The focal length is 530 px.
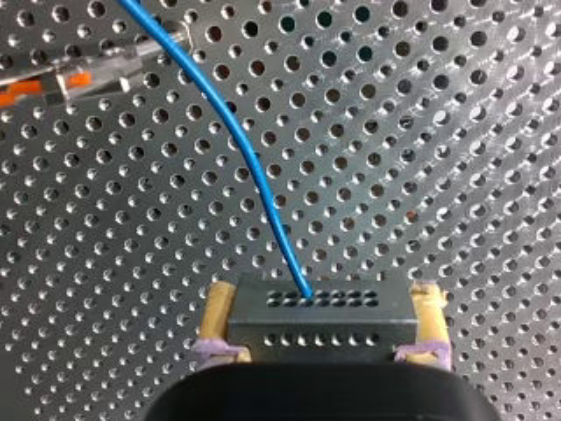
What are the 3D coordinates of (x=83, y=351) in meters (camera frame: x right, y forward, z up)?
(-0.142, 0.390, -0.102)

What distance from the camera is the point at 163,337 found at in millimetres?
375

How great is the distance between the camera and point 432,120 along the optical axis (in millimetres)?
298

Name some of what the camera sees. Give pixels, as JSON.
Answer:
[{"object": "black connector", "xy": [321, 320]}]

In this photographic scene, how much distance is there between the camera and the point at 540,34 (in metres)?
0.28

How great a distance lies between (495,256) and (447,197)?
0.175 feet

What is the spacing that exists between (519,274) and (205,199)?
206 mm

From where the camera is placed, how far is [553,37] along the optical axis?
0.904 feet

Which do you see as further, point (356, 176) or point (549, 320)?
point (549, 320)

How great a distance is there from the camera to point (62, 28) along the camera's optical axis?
299 millimetres

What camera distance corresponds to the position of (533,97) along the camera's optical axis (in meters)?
0.29

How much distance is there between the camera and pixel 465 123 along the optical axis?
0.30 metres

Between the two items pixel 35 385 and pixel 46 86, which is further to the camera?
pixel 35 385

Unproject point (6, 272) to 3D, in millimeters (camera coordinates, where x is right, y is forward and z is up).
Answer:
(-183, 368, -42)

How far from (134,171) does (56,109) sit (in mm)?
54

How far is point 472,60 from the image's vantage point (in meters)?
0.28

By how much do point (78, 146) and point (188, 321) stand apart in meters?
0.14

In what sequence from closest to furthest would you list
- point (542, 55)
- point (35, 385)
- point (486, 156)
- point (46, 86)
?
point (46, 86) → point (542, 55) → point (486, 156) → point (35, 385)
